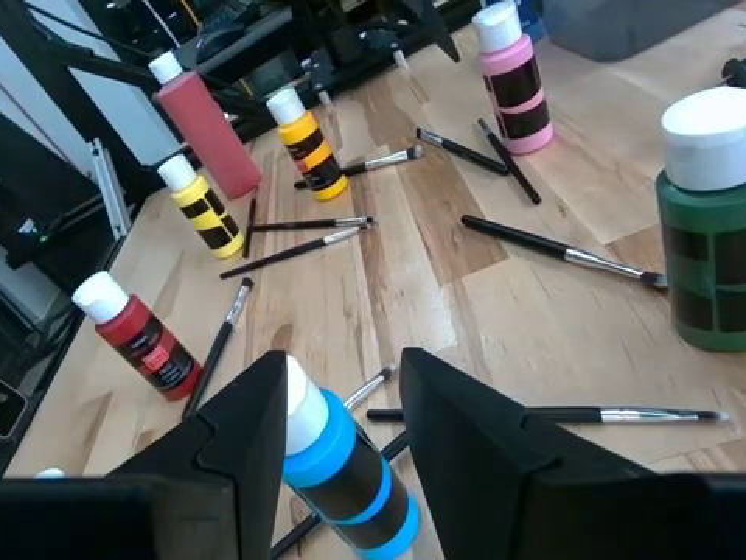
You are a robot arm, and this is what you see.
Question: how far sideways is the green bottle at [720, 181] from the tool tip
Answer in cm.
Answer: 12.0 centimetres right

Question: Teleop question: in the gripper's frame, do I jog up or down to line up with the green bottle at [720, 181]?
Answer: Up

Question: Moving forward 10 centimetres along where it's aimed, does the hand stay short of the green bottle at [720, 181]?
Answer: No

